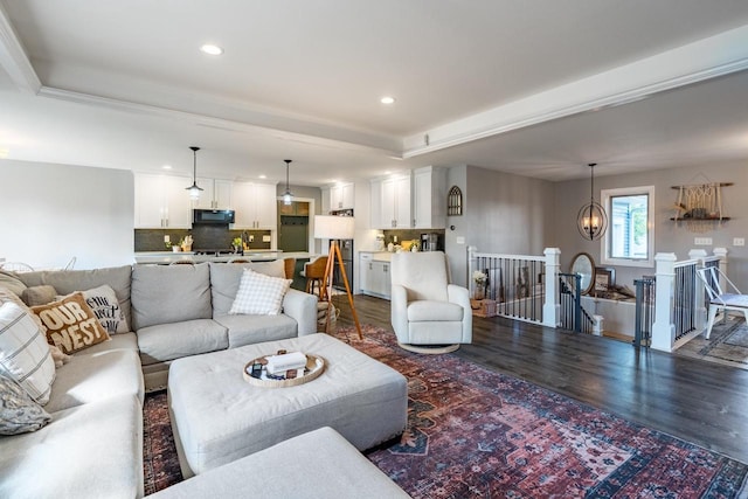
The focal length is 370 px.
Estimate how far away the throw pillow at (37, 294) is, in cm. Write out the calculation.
Edge pixels: (22, 299), (57, 292)
Physical span ≈ 25.2 cm
Apparent span = √((57 - 22)² + (299 - 292)²) = 36 px
Depth = focal length × physical span / apparent span = 370 × 25.2 / 36 = 259.0 cm
